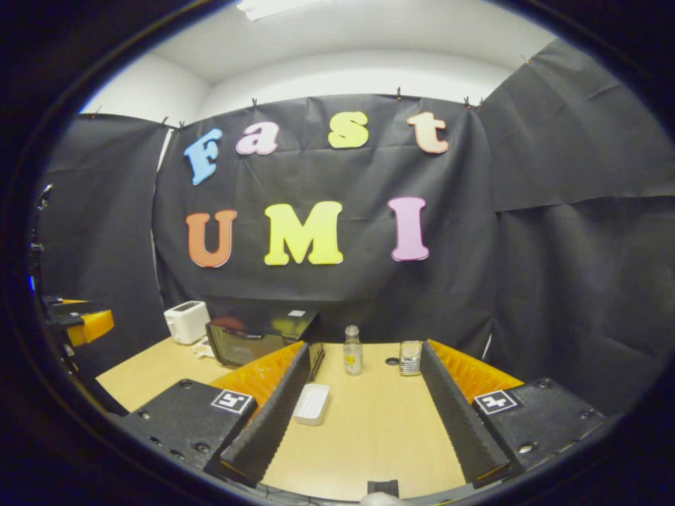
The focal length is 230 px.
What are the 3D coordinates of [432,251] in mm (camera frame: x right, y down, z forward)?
(407, -7, 904)

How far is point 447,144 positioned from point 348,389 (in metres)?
1.209

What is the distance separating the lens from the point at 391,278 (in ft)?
3.053

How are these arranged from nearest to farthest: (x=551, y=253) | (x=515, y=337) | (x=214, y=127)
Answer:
(x=551, y=253), (x=515, y=337), (x=214, y=127)

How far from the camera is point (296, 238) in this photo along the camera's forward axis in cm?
98.3

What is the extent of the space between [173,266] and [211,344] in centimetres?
77.5

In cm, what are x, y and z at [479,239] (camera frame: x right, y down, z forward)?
(62.4, -7.4, 85.6)

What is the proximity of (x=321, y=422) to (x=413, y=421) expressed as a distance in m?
0.212

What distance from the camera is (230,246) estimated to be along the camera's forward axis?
3.310ft

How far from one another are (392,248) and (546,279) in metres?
0.643

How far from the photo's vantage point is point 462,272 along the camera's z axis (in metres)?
0.879

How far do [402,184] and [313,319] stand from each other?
0.732 metres

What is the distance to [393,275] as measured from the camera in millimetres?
929

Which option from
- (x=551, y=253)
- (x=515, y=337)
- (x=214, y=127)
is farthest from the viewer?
(x=214, y=127)

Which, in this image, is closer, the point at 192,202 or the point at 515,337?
the point at 515,337

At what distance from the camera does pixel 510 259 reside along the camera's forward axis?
2.454 feet

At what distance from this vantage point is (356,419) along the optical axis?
0.386m

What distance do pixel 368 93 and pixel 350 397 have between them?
1.518 meters

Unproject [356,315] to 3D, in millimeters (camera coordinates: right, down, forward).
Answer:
(79, 315, 958)

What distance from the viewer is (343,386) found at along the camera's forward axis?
20.93 inches

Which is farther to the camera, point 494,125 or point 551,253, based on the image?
point 494,125

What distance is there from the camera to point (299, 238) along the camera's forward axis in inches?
38.68

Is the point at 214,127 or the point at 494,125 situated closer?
the point at 494,125
